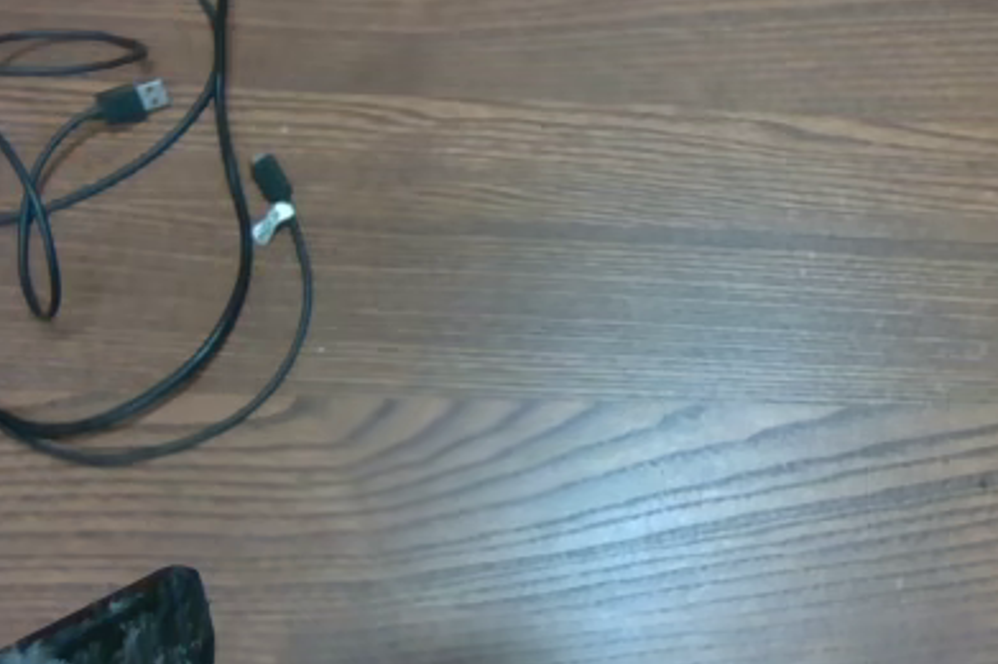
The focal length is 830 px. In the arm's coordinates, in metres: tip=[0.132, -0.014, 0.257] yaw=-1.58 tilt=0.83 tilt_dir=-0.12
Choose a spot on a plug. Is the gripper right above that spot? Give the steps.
Plug: at (126, 100)
Where the gripper would land: (538, 641)
Gap right in the picture ≈ -0.211 m
Gap up in the picture ≈ 0.241 m
Picture right, in the arm's axes = (cos(yaw), sin(yaw)) = (cos(-1.58), sin(-1.58)) = (-0.009, -1.000)
Picture up, in the arm's axes = (-sin(yaw), cos(yaw)) = (1.000, -0.009)
Move = gap right * picture right + gap up * picture up = -0.211 * (-0.009, -1.000) + 0.241 * (1.000, -0.009) = (0.243, 0.209) m
New position = tip + move = (0.132, -0.014) + (0.243, 0.209) = (0.375, 0.195) m
Length of the move = sqrt(0.243^2 + 0.209^2) = 0.321 m
Lined up (within 0.02 m)? 0.321 >= 0.02, so no
